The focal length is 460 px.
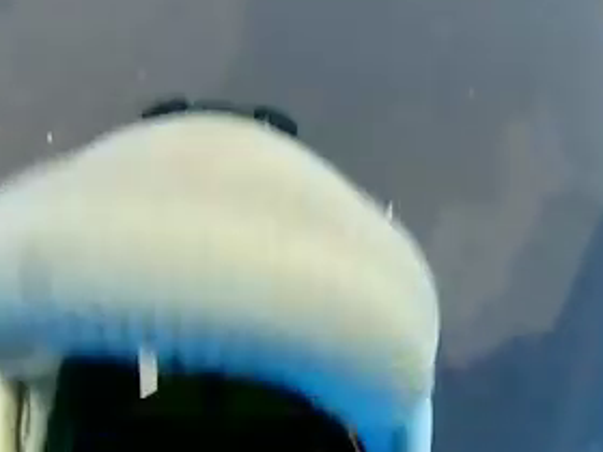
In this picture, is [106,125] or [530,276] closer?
[106,125]

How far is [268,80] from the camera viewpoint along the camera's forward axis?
14.5cm

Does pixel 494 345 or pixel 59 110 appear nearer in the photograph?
pixel 59 110

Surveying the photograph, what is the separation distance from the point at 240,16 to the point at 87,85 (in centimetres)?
5.8

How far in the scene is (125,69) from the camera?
0.448ft

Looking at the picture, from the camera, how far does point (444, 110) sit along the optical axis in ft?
0.516

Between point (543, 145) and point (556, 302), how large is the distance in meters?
0.063

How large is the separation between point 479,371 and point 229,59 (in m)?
0.143

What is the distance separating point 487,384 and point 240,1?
167 mm

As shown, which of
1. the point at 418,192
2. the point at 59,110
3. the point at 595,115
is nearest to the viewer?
the point at 59,110

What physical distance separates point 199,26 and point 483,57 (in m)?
0.110

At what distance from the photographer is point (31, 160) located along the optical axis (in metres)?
0.130

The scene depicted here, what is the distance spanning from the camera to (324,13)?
15.1cm

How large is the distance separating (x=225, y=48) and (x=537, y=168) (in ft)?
0.421

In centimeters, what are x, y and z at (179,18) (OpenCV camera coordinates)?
(-4.0, -7.2, 14.1)

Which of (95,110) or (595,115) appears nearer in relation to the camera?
(95,110)

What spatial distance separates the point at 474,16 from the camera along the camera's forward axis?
0.163 m

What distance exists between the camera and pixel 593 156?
6.78 inches

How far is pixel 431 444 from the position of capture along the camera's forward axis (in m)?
0.152

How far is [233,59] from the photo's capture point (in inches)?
5.65

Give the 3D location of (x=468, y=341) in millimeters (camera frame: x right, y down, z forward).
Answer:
(62, 42, 156)

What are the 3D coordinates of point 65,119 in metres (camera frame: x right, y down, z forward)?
(-0.077, -0.035, 0.132)

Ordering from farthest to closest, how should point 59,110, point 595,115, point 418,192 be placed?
point 595,115, point 418,192, point 59,110
